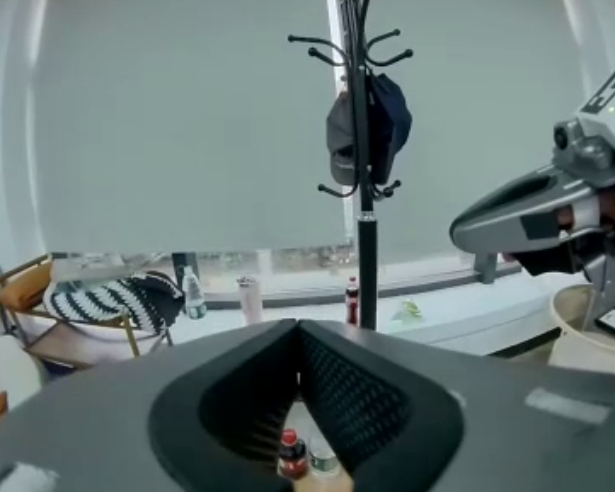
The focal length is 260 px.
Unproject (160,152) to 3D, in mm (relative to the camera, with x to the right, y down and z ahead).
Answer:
(-688, -418, 1043)

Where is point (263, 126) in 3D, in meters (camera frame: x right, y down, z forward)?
(-0.196, -0.519, 1.032)

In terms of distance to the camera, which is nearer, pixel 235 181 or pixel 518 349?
pixel 235 181

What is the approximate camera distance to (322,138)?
41.74 inches

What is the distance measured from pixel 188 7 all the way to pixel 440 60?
4.178ft

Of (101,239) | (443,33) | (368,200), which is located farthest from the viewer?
(101,239)

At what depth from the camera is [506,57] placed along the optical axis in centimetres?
96.5

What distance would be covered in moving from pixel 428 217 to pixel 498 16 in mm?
1252

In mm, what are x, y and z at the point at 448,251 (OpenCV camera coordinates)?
(837, 51, 1436)

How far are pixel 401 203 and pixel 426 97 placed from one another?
1.731 ft

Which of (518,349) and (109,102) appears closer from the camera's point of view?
(109,102)

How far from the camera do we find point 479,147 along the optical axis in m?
1.108

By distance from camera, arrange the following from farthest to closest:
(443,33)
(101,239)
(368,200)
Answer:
(101,239), (443,33), (368,200)

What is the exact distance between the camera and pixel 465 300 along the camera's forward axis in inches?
49.68

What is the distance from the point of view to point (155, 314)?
874 mm

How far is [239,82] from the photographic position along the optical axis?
96.6cm

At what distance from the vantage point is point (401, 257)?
1.422 meters

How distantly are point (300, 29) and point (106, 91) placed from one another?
40.13 inches

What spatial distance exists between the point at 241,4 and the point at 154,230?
3.869ft

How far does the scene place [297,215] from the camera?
1.158 metres

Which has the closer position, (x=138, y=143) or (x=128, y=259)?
(x=138, y=143)

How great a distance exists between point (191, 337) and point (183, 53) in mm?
1335

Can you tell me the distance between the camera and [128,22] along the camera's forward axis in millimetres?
824
